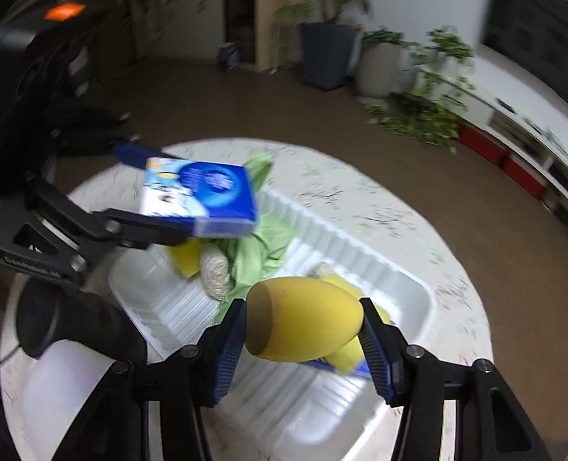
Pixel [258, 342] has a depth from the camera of 96 mm.
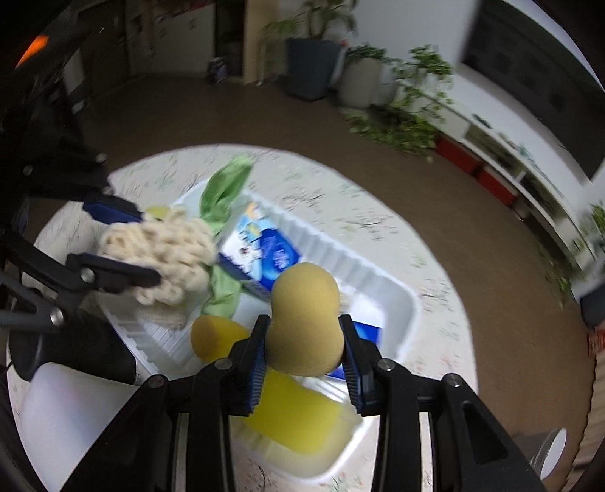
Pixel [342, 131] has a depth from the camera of 1281 mm.
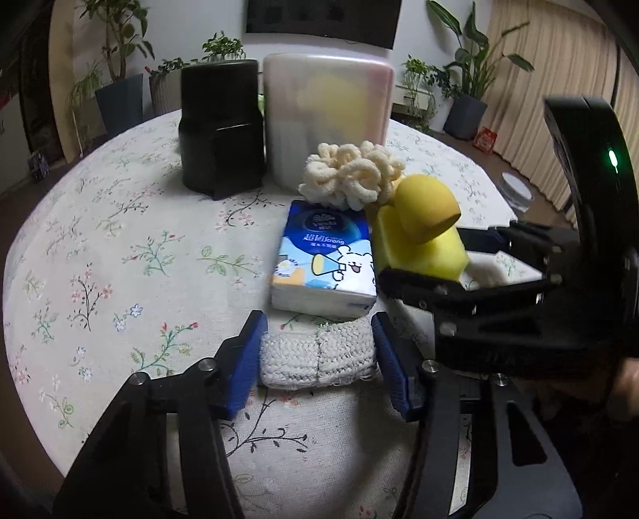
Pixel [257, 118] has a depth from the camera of 180 mm.
